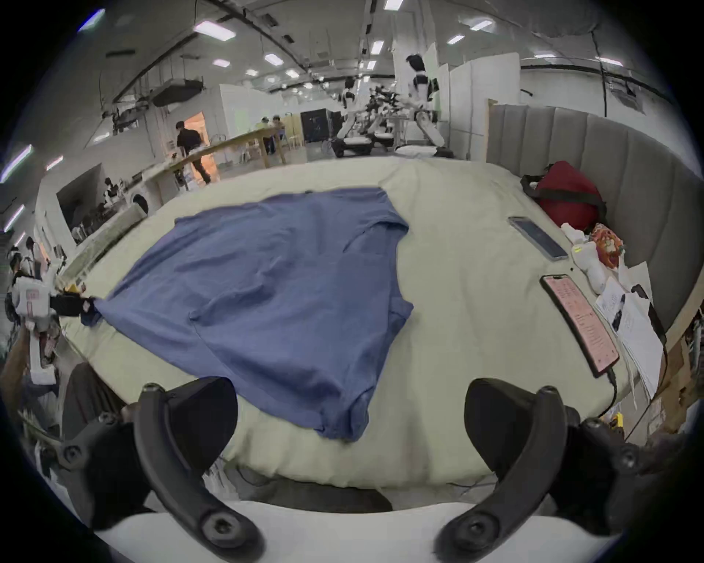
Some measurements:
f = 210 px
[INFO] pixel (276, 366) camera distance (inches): 6.3
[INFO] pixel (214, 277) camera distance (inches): 10.5
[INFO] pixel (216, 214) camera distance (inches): 18.6
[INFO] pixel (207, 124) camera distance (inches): 170.9
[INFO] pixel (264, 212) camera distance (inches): 17.0
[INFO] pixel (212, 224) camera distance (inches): 16.5
